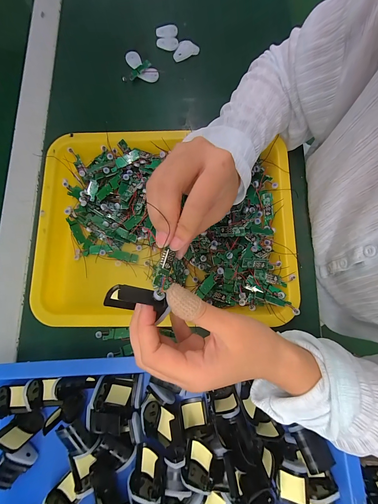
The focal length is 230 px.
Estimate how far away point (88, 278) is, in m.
0.280
